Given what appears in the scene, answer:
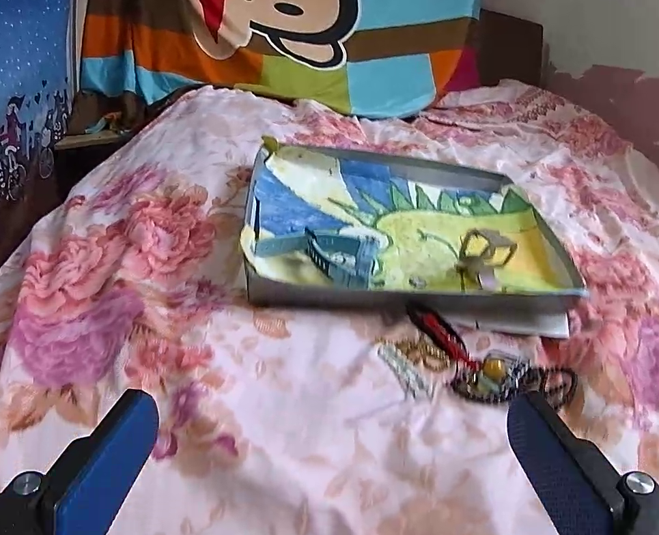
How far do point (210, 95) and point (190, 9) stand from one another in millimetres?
640

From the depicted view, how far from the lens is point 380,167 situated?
0.541m

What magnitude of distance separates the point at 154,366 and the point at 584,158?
1263 millimetres

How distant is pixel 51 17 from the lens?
2.674ft

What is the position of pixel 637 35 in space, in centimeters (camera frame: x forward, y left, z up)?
(108.4, -115.5, 88.3)

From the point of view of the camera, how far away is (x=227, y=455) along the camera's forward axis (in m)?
0.218

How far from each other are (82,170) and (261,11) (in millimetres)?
822

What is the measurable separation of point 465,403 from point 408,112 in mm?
1095

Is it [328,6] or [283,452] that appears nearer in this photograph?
[283,452]

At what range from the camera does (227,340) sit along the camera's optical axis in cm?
30.3

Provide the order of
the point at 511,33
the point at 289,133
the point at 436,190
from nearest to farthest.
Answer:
the point at 436,190
the point at 289,133
the point at 511,33

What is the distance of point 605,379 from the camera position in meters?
0.297

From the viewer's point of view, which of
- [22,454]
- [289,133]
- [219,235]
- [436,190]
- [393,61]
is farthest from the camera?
[393,61]

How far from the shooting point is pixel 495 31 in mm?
1607

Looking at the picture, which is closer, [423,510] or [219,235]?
[423,510]

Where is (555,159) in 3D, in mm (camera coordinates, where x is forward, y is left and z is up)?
(960, -588, 285)

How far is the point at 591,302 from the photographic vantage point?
41.8 centimetres

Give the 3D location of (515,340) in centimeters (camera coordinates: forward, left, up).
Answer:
(37.4, -18.0, -7.0)

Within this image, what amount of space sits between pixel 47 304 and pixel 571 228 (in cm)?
68.1

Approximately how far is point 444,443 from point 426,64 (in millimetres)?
1369

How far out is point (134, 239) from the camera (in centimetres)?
40.8

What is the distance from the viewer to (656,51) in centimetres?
100.3

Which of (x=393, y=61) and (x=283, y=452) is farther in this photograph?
(x=393, y=61)
